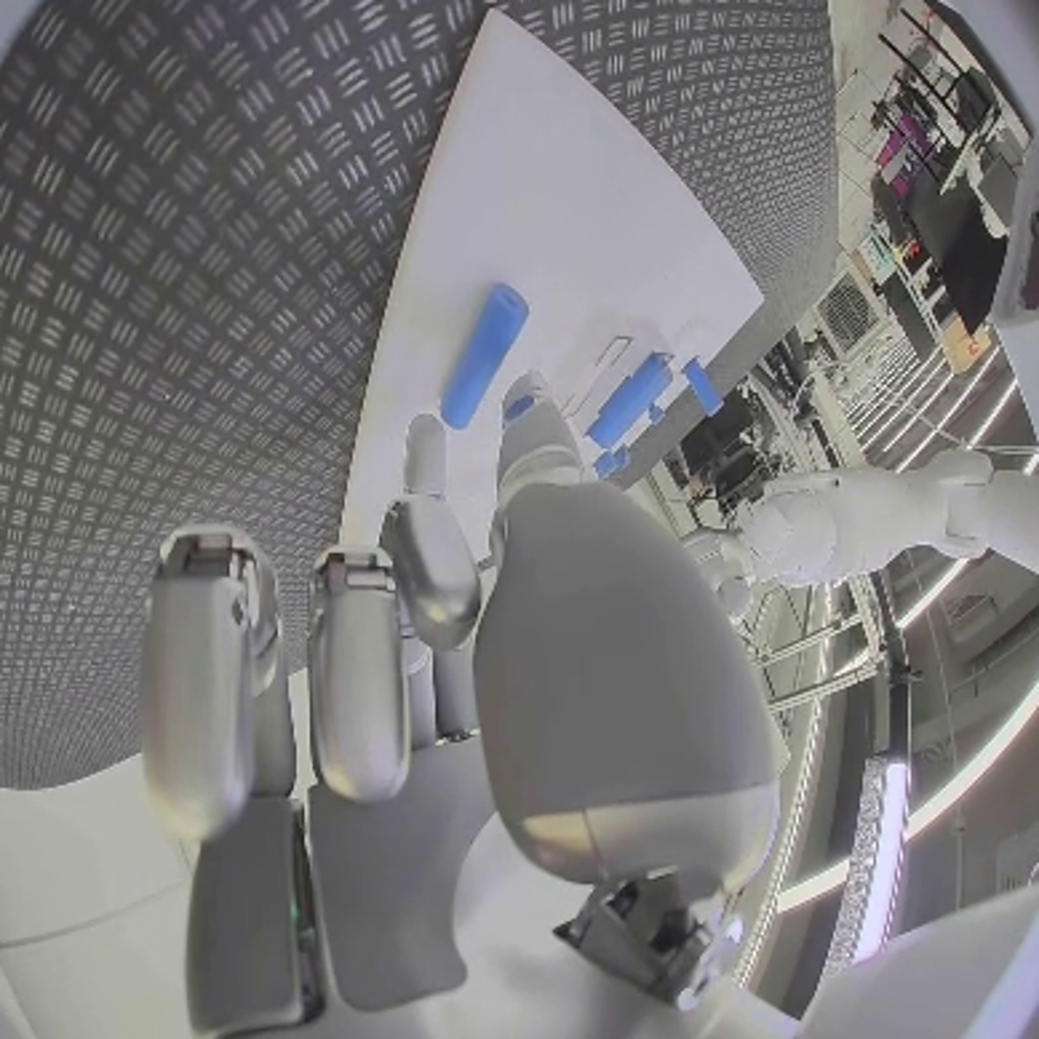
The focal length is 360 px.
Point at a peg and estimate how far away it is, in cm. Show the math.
Location: (484, 353)
Opposite edges: (452, 428), (514, 289)
Size in pixels = √((514 − 452)² + (428 − 289)²) = 152 px
True size ≈ 5.5 cm
Distance from the camera = focal length × true size / size in pixels = 360 × 5.5 / 152 = 13.0 cm
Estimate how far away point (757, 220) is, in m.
0.172
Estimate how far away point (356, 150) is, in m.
0.066
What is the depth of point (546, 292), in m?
0.144
